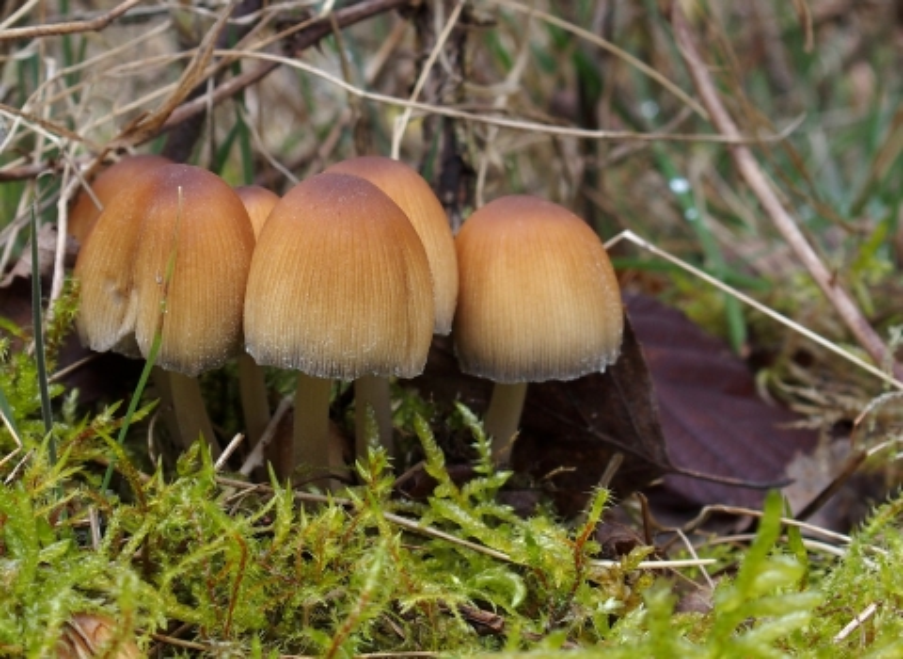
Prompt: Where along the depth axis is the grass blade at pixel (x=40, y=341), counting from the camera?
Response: Depth: 0.183 meters.

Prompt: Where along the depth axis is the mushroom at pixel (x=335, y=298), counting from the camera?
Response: Depth: 0.179 meters.

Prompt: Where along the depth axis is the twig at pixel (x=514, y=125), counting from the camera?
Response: Depth: 0.250 meters.

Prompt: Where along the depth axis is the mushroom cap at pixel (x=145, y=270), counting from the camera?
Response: Depth: 0.186 meters.

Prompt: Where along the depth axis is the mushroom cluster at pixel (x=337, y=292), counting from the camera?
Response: Depth: 0.179 meters.

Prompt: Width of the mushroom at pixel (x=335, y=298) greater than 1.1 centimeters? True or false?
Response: true

